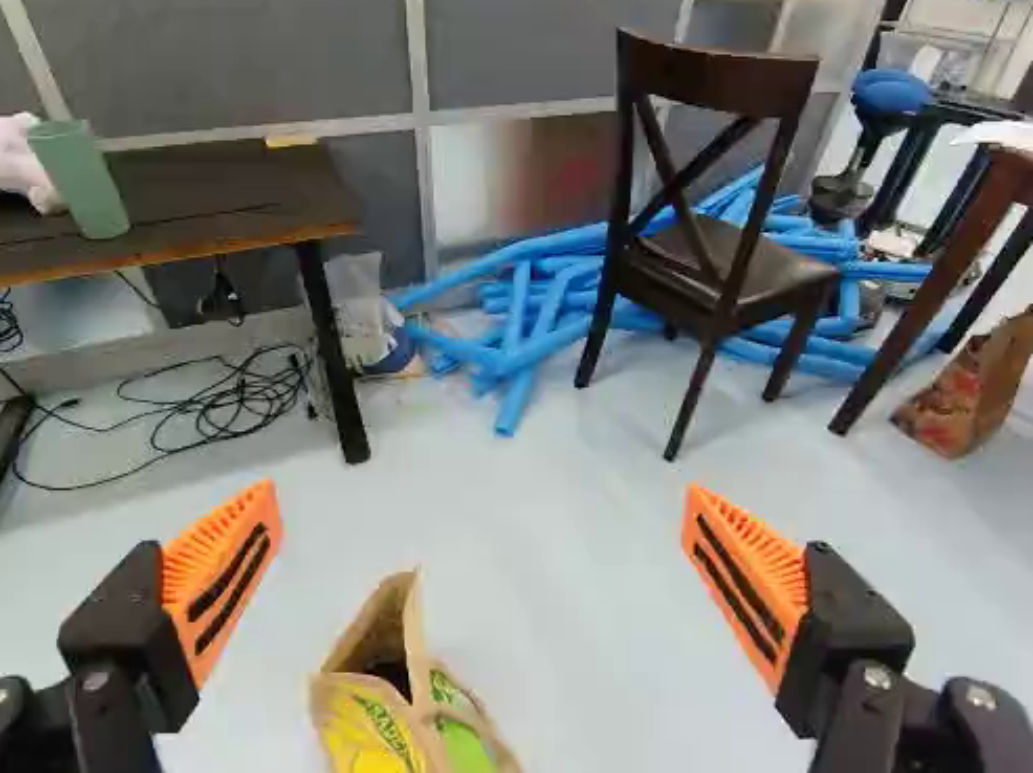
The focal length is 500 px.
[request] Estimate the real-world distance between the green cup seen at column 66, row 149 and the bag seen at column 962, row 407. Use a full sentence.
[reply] The estimated distance from the bag seen at column 962, row 407 to the green cup seen at column 66, row 149 is 196.7 centimetres.
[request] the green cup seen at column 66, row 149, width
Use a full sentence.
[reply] The green cup seen at column 66, row 149 is approximately 8.1 centimetres in width.
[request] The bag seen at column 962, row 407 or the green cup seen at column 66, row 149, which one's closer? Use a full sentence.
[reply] Weighing the green cup seen at column 66, row 149 against the bag seen at column 962, row 407 for camera distance, the nearer is the green cup.
